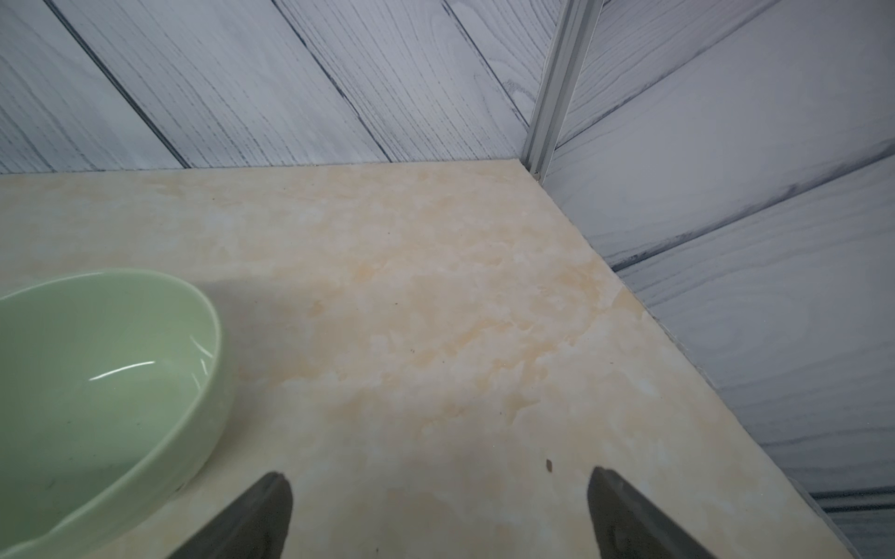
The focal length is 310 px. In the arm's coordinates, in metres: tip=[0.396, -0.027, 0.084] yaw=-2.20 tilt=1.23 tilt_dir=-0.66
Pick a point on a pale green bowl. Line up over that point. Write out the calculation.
Pale green bowl: pixel (116, 377)
Where the gripper would land: (427, 526)
Gap right in the picture ≈ -0.159 m
Gap up in the picture ≈ 0.051 m
Picture right, in the arm's axes = (cos(yaw), sin(yaw)) = (cos(-2.20), sin(-2.20)) = (-0.589, -0.808)
Picture up, in the arm's axes = (-sin(yaw), cos(yaw)) = (0.808, -0.589)
Move = gap right × picture right + gap up × picture up = -0.159 × (-0.589, -0.808) + 0.051 × (0.808, -0.589) = (0.135, 0.098) m
Target = tip + move = (0.396, -0.027) + (0.135, 0.098) = (0.531, 0.071) m
Distance to move = √(0.135² + 0.098²) = 0.167 m
Lined up to begin with (within 0.02 m)? 0.167 ≥ 0.02, so no
